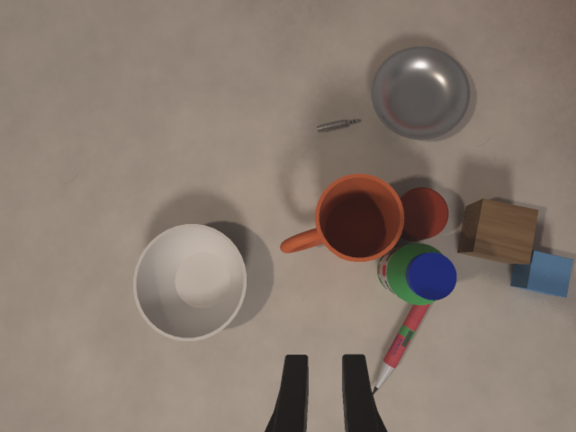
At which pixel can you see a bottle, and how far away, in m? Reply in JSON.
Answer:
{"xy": [418, 274], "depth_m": 0.235}

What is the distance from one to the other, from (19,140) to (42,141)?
2.7 centimetres

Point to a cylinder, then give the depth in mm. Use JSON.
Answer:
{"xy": [423, 214], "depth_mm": 328}

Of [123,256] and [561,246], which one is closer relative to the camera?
[561,246]

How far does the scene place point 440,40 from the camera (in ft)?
1.29

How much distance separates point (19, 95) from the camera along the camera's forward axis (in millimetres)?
455

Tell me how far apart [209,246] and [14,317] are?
0.22 metres

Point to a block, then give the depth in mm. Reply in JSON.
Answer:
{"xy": [498, 231], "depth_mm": 318}

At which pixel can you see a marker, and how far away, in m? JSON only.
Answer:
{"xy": [400, 342], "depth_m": 0.352}

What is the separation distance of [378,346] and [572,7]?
407mm

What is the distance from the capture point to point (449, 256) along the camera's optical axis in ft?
1.20

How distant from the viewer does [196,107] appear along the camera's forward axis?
0.42 meters

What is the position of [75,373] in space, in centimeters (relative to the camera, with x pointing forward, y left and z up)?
(40.8, 21.4, -15.9)

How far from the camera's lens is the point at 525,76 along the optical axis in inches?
14.81

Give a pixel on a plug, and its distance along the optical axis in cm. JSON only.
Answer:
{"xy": [335, 125], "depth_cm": 39.1}

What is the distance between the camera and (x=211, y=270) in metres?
0.40

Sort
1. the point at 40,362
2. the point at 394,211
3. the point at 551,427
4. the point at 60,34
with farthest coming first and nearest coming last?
the point at 60,34, the point at 40,362, the point at 551,427, the point at 394,211

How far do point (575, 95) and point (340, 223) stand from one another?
0.28 m

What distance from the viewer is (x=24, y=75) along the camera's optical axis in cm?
45.8

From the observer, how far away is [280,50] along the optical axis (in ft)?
1.37

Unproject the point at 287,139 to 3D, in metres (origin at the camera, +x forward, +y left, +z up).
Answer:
(0.405, -0.001, 0.081)

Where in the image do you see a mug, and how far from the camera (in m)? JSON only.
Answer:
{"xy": [354, 220], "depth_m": 0.381}

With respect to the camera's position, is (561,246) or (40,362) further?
(40,362)
